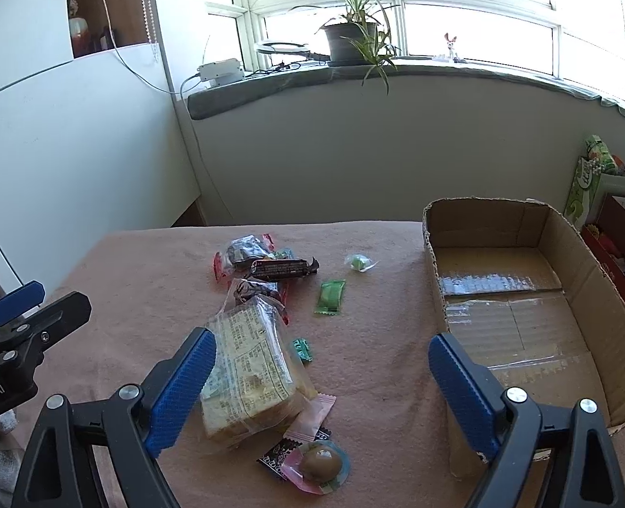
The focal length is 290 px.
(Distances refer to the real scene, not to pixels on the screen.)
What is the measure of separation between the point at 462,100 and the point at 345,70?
294 mm

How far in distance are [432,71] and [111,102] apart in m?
0.755

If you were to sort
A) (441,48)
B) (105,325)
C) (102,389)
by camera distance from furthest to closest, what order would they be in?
(441,48)
(105,325)
(102,389)

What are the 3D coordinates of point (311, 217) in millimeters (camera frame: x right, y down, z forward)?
(-2, -107, 861)

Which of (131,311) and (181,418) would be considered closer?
(181,418)

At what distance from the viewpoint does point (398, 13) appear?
3.151 ft

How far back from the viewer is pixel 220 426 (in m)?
0.168

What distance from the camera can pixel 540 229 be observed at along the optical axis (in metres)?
0.270

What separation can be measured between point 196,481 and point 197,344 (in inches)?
6.19

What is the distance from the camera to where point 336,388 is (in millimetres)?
213

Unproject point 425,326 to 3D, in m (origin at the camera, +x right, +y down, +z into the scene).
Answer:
(0.101, 0.066, 0.244)

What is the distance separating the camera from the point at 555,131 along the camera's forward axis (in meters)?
0.534

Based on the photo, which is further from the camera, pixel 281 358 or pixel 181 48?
pixel 181 48

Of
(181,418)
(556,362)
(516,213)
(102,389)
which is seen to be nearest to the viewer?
(181,418)

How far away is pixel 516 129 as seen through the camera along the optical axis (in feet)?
1.879

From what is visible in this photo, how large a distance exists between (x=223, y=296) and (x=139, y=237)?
0.889 feet

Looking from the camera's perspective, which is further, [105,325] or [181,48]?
[181,48]

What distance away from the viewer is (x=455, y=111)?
1.941ft

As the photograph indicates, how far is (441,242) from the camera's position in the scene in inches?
12.23

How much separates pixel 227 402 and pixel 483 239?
12.23 inches

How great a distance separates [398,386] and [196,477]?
0.175 meters

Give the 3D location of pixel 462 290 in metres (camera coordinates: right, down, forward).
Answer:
(0.148, 0.036, 0.259)

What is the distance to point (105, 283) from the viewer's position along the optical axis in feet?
1.218
